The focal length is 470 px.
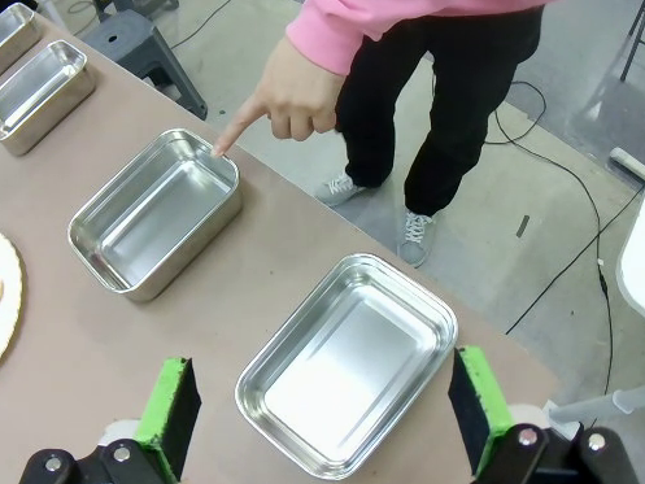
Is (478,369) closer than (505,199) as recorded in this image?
Yes

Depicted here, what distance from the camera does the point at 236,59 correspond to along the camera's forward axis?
75.89 inches

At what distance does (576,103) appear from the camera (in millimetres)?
1658

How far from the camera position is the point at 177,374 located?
0.134 meters

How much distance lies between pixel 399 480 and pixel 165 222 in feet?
1.234

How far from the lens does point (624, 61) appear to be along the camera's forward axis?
1744mm

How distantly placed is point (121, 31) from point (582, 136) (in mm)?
1731

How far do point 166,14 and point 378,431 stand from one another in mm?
2357

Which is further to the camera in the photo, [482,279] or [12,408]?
[482,279]

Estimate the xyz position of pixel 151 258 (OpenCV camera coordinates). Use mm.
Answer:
(-193, 19, 505)

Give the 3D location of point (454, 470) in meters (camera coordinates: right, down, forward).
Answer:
(0.125, 0.211, 0.389)

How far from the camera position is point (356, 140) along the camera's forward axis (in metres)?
1.241

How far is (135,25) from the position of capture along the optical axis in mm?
1397

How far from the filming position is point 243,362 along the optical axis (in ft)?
1.473

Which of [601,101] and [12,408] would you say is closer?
[12,408]

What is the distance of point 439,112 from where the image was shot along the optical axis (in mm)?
975

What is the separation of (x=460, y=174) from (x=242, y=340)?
91.6 centimetres

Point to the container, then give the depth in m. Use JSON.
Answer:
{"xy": [153, 213], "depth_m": 0.531}
